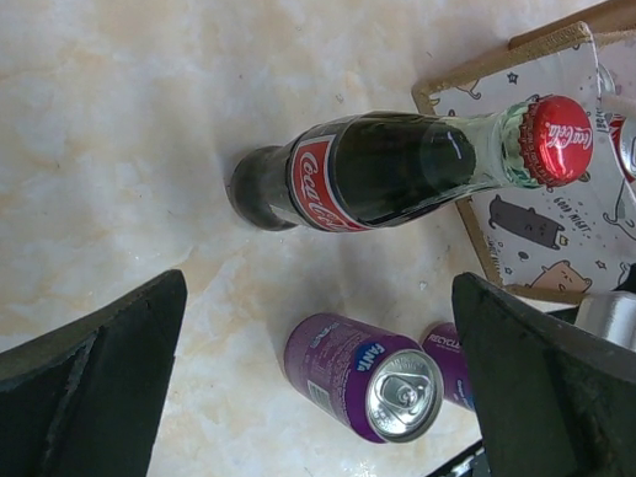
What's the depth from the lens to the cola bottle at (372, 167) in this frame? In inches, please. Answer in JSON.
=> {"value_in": 7.9}
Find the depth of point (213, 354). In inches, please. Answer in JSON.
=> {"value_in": 13.5}
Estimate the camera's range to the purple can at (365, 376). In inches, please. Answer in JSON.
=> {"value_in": 10.7}
